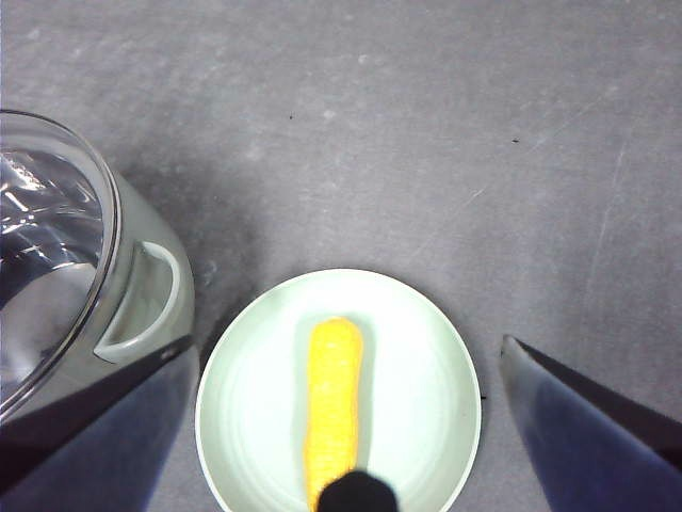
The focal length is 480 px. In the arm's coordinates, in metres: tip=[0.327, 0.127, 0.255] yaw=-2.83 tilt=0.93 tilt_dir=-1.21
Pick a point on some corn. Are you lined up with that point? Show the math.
Corn: at (333, 410)
Spot straight below the gripper: (368, 473)
Gap right in the picture ≈ -0.022 m
Gap up in the picture ≈ 0.035 m
Picture right, in the arm's axes = (cos(yaw), sin(yaw)) = (cos(-2.83), sin(-2.83)) = (-0.952, -0.307)
Picture up, in the arm's axes = (-sin(yaw), cos(yaw)) = (0.307, -0.952)
Move = gap right × picture right + gap up × picture up = -0.022 × (-0.952, -0.307) + 0.035 × (0.307, -0.952) = (0.032, -0.027) m
New position = tip + move = (0.327, 0.127) + (0.032, -0.027) = (0.359, 0.100) m
Length of the move = √(0.032² + (-0.027)²) = 0.042 m
Lined up (within 0.02 m)? 0.042 ≥ 0.02, so no
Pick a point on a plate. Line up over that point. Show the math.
Plate: at (427, 362)
Spot straight below the gripper: (368, 473)
Gap right in the picture ≈ 0.046 m
Gap up in the picture ≈ 0.075 m
Picture right, in the arm's axes = (cos(yaw), sin(yaw)) = (cos(-2.83), sin(-2.83)) = (-0.952, -0.307)
Picture up, in the arm's axes = (-sin(yaw), cos(yaw)) = (0.307, -0.952)
Move = gap right × picture right + gap up × picture up = 0.046 × (-0.952, -0.307) + 0.075 × (0.307, -0.952) = (-0.021, -0.086) m
New position = tip + move = (0.327, 0.127) + (-0.021, -0.086) = (0.306, 0.041) m
Length of the move = √((-0.021)² + (-0.086)²) = 0.089 m
Lined up before the move (within 0.02 m)? 0.089 ≥ 0.02, so no
